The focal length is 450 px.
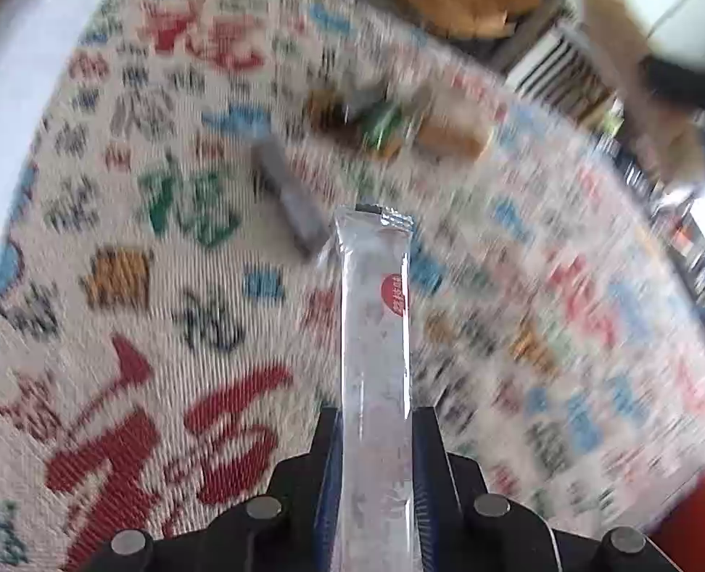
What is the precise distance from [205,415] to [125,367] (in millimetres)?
41

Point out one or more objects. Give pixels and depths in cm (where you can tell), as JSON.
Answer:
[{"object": "patterned tablecloth", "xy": [194, 317], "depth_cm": 20.2}, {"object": "dark bar", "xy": [289, 200], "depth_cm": 27.5}, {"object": "wrapped bun", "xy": [452, 135], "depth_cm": 38.8}, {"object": "long clear stick packet", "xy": [373, 361]}]

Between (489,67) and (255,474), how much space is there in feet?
9.616

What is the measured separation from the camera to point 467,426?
0.250m

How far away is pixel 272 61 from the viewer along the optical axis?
1.182 ft

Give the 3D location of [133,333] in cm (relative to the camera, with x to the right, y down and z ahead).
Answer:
(-9.8, 2.0, 18.1)

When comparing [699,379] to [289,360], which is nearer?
[289,360]

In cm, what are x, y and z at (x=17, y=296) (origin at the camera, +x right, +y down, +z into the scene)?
(-14.9, 0.2, 15.8)

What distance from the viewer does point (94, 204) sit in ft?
0.666

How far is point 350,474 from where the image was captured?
0.334 ft

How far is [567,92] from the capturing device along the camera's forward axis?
2082 millimetres

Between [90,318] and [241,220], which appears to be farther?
[241,220]

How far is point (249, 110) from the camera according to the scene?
0.306 metres

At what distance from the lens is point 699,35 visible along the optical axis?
2.184m

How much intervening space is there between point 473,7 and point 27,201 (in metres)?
2.316

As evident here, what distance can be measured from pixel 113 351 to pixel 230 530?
13.4cm

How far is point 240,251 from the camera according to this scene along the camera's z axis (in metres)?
0.236

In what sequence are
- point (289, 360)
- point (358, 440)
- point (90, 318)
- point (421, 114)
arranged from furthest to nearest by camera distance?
point (421, 114) > point (289, 360) > point (90, 318) > point (358, 440)
